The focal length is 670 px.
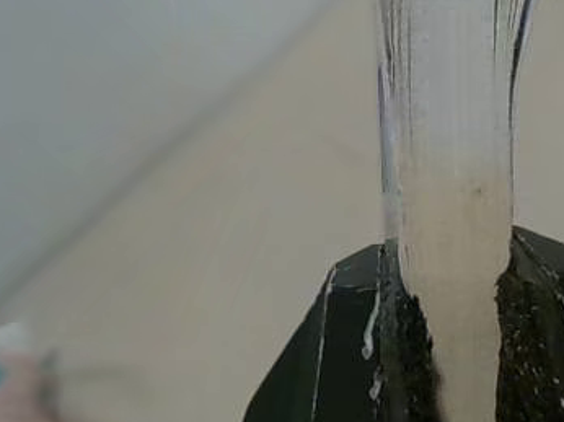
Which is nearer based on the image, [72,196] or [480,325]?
[480,325]

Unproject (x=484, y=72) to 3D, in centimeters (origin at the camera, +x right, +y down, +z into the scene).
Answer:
(2.6, -1.8, 8.2)

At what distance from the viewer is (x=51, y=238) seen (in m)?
0.948

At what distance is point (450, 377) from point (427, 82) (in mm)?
37

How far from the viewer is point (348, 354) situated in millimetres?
70

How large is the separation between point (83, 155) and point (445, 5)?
0.885 metres

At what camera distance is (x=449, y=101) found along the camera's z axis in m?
0.082

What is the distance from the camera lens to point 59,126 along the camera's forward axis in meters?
0.898

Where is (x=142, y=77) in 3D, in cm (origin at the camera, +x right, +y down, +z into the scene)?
(-18.1, -17.6, 91.1)

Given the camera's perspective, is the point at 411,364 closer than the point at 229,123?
Yes

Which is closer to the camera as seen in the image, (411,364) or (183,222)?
(411,364)

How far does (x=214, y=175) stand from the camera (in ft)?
2.729

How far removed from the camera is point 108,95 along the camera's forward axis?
0.904 metres

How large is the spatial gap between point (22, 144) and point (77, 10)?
0.182 metres

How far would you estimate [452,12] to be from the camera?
83 mm

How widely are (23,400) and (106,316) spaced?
154 millimetres

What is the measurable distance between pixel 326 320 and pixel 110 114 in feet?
2.884

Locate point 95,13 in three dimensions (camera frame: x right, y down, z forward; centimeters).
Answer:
(-22.9, -24.5, 86.4)

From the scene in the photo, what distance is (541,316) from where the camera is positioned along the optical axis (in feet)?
0.227

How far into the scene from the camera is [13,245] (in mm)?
935
